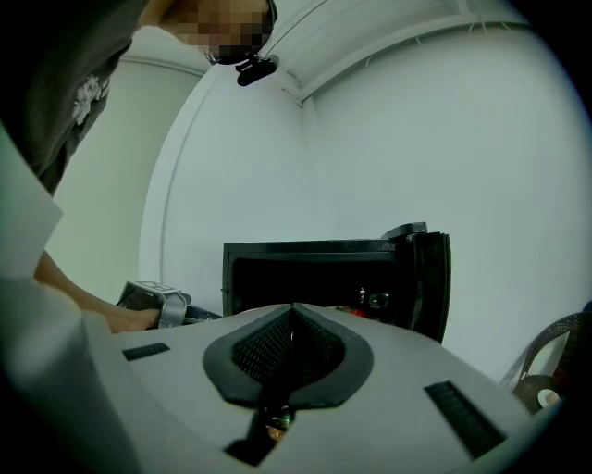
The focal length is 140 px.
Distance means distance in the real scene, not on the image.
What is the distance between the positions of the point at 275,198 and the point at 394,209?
0.738 meters

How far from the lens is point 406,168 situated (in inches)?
26.11

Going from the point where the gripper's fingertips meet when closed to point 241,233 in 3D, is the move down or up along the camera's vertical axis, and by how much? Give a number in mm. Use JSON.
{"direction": "up", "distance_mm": 65}

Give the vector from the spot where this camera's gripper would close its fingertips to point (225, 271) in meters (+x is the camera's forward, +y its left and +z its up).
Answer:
(0.191, 0.158, -0.030)

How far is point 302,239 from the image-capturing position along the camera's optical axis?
1005 millimetres

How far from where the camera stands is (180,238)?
52.5 centimetres

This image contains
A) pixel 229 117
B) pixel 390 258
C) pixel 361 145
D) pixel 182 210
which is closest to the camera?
pixel 390 258

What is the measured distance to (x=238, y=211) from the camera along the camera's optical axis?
2.343ft

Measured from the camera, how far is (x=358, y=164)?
0.882 m

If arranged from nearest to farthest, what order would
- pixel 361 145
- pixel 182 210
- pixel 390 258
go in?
pixel 390 258, pixel 182 210, pixel 361 145

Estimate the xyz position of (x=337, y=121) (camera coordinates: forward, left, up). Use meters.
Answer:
(0.980, -0.345, 0.978)

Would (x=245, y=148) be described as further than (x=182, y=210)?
Yes

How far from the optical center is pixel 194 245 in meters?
0.565

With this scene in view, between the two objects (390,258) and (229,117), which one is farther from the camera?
(229,117)

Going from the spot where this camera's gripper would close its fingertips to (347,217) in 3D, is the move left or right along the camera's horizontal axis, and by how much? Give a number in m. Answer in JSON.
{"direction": "right", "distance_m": 0.357}

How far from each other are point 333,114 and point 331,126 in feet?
0.470

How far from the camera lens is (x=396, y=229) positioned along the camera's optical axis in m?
0.172

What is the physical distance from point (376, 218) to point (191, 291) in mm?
1089

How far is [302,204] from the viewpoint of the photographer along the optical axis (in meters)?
1.029

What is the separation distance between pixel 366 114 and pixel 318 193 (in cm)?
74.4

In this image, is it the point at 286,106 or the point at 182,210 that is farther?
the point at 286,106

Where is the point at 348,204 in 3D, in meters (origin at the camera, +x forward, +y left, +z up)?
(0.931, -0.358, 0.222)

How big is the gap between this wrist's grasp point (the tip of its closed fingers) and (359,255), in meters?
0.142

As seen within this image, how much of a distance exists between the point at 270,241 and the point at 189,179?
549mm

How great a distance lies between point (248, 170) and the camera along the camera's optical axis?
761 mm

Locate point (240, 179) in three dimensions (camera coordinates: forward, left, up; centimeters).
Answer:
(72.7, 32.0, 32.0)

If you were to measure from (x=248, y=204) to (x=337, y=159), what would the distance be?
2.464 ft
